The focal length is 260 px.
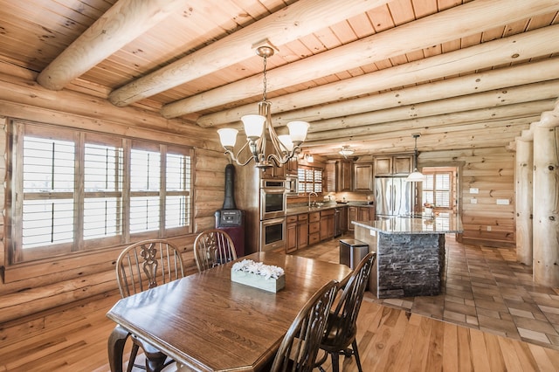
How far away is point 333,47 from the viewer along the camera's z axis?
7.07 ft

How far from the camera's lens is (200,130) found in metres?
4.38

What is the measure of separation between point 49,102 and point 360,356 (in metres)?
3.89

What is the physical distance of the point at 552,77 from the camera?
2332 mm

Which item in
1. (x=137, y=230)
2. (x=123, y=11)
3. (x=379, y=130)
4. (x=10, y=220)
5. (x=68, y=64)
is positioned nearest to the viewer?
(x=123, y=11)

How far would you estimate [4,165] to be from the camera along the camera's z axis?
8.37ft

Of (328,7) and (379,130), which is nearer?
(328,7)

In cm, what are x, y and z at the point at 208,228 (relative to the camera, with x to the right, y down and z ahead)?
(-121, 72, 447)

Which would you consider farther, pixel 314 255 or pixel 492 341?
pixel 314 255

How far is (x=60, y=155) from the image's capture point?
290cm

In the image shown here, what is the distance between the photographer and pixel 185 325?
1269 mm

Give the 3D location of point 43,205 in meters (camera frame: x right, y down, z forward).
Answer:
(-2.50, 0.21, 2.78)

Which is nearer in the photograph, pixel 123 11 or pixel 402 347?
pixel 123 11

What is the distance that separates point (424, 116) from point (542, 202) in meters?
2.12

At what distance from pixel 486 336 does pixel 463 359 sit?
0.55 m

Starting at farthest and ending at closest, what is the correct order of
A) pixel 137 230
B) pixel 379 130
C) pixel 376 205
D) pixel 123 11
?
pixel 376 205
pixel 379 130
pixel 137 230
pixel 123 11

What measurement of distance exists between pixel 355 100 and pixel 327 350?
2841 millimetres

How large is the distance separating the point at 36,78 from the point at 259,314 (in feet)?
10.5

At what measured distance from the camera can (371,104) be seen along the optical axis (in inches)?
128

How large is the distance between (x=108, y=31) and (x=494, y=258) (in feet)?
22.4

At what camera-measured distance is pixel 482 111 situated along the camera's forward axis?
3500 mm

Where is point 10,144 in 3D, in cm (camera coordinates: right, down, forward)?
(-266, -41, 260)

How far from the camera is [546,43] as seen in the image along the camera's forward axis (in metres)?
1.84
